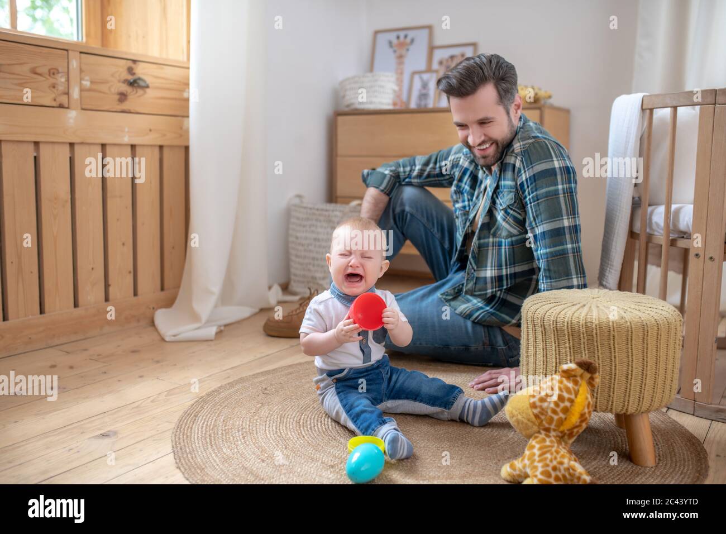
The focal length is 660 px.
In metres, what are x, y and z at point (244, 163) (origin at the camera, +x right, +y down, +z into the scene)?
(-0.45, -0.39, 2.47)

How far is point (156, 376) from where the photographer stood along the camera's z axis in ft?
5.92

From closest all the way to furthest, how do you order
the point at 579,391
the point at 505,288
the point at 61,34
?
the point at 579,391
the point at 505,288
the point at 61,34

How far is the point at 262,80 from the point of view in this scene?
8.10 feet

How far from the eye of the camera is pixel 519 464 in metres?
1.18

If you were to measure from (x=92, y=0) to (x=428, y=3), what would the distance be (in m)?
1.60

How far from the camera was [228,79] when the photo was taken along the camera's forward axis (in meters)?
2.32

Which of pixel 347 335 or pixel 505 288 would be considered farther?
pixel 505 288

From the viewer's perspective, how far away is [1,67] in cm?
182

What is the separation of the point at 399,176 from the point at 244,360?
753mm

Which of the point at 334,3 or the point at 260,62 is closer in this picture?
the point at 260,62

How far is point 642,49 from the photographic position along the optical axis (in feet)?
8.57

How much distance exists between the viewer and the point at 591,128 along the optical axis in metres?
2.86

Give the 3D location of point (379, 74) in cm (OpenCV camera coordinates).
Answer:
(8, -89, 304)

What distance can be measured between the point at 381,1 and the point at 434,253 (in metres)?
1.83

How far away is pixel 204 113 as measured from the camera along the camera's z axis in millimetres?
2271

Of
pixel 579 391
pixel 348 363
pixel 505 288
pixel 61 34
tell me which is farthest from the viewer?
pixel 61 34

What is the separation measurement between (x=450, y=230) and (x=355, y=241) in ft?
2.40

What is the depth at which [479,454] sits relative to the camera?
4.35 feet

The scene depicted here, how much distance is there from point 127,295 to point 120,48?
91cm

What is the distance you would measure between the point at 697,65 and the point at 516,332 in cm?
137

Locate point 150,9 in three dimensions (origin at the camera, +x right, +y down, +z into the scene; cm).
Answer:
(-77, -93, 238)

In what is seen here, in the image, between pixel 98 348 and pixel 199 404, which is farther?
pixel 98 348
